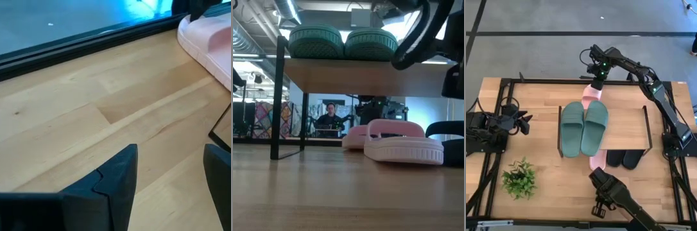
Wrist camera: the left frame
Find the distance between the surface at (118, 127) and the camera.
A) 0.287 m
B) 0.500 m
A
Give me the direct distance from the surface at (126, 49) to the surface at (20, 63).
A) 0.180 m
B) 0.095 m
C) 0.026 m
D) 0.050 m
A
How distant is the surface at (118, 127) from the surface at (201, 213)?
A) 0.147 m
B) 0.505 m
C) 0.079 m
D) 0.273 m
A
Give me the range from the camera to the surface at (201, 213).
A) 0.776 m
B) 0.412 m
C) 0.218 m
C
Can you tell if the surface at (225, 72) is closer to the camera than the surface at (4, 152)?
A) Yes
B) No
B
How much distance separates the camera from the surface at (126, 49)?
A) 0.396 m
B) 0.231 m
A
